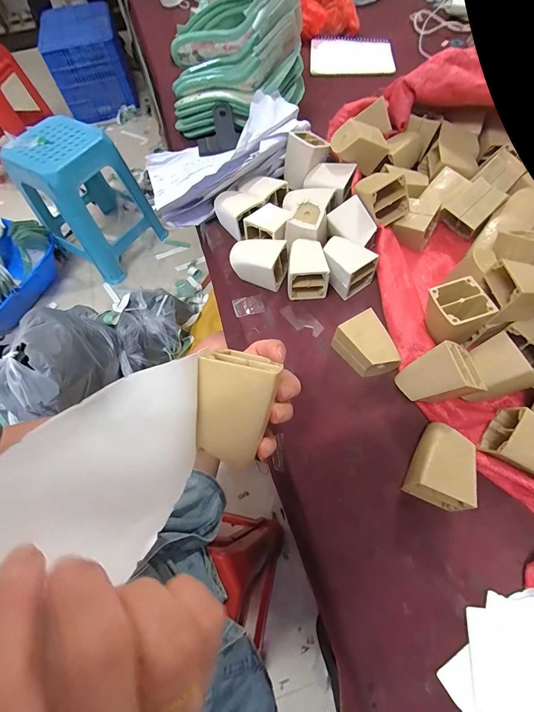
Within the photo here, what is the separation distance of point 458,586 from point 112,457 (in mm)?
361

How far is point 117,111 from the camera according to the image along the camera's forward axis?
201.5 centimetres

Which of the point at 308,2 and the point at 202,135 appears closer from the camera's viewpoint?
the point at 202,135

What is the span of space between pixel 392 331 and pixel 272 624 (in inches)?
35.98

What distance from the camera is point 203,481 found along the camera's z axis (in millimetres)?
462

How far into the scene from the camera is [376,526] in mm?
342

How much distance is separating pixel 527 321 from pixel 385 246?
20.0 centimetres

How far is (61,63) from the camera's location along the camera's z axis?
170.4 centimetres

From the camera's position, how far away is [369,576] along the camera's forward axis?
0.326m

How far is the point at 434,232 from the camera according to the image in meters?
0.519

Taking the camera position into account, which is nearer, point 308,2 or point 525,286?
point 525,286

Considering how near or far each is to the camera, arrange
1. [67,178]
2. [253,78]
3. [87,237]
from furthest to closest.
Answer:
1. [87,237]
2. [67,178]
3. [253,78]

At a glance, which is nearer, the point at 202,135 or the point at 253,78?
the point at 253,78

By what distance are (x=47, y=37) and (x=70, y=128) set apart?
1.160 m

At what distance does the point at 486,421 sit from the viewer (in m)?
0.377

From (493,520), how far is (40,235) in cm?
159.3

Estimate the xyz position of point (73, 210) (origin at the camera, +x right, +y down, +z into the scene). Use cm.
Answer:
(-73.9, -55.4, 120.5)

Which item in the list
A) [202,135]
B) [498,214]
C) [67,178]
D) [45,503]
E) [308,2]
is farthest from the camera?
[67,178]

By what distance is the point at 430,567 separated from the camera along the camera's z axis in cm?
32.8

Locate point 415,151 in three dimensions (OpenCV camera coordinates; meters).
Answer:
(0.257, -0.353, 0.546)

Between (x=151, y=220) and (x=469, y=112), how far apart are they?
4.160ft

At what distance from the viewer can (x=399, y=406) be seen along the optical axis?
400mm

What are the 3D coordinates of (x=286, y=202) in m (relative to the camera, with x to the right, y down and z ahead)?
(0.032, -0.257, 0.528)
